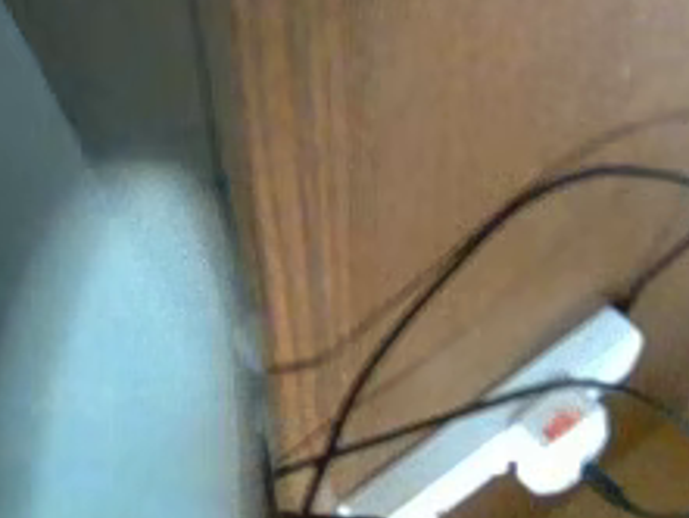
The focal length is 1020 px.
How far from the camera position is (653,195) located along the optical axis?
0.537m

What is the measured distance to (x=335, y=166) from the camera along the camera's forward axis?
0.330 metres

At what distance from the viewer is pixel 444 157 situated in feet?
1.221

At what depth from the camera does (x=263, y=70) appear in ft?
0.907

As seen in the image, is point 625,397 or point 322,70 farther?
point 625,397

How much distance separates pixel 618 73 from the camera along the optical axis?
16.57 inches

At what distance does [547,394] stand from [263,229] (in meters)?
0.306

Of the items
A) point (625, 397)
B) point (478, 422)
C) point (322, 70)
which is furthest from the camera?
point (625, 397)

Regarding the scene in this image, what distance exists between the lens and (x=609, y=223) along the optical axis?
52.5cm

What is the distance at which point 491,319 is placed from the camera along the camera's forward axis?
0.511m

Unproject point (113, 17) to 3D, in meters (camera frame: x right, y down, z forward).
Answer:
(-0.052, -0.054, 0.231)

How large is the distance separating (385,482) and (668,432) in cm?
56.7

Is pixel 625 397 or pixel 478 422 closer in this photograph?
pixel 478 422

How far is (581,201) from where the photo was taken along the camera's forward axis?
1.581ft

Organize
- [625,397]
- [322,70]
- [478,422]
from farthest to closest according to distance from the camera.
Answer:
[625,397]
[478,422]
[322,70]

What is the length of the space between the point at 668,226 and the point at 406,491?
0.207 meters

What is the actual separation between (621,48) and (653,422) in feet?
2.132

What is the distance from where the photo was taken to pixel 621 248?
566 millimetres

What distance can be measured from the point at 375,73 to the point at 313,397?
172 millimetres

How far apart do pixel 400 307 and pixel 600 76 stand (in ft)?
0.387

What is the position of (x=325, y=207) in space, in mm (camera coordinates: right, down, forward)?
(-7, -16, 341)

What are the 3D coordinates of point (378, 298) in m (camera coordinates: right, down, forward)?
(0.013, 0.016, 0.413)
